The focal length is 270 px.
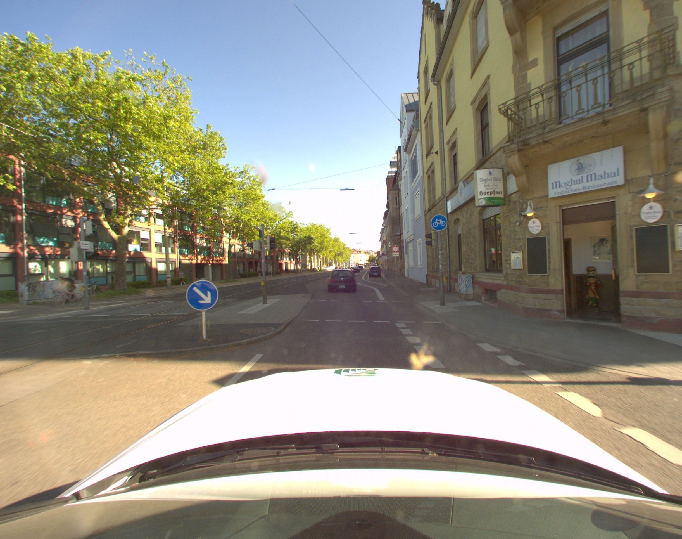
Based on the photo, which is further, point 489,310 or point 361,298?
point 361,298

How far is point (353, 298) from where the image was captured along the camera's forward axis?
1323 cm

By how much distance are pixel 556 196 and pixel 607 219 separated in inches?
45.5

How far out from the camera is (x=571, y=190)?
6044mm

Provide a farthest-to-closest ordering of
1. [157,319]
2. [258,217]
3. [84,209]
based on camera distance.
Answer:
1. [258,217]
2. [84,209]
3. [157,319]

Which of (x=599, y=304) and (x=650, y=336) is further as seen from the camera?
(x=599, y=304)

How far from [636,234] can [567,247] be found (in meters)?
2.34

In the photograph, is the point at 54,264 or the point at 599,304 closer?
the point at 599,304

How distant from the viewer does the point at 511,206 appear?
300 inches

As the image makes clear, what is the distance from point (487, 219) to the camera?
1018 cm

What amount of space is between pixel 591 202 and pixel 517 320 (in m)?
3.22

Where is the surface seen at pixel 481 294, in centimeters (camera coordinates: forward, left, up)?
(997, -532, -93)

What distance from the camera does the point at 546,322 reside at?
635 centimetres

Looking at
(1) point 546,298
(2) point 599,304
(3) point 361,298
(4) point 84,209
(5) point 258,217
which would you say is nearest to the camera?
(1) point 546,298

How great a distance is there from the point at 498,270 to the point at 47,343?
40.7 feet

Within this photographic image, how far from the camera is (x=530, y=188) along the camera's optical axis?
6.73 metres

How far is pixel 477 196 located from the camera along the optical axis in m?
7.76

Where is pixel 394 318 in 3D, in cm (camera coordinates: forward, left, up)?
(803, -160, -144)

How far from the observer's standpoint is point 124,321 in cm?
863

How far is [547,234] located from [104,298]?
26.0 metres

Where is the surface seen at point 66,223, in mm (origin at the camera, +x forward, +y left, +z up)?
(23097, 22302, 3693)

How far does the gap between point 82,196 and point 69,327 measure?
16951 mm

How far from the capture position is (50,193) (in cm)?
2622
